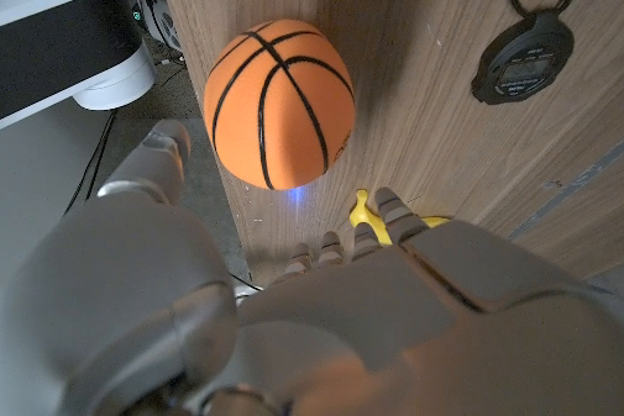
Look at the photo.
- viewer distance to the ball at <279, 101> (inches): 7
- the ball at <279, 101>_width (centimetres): 10
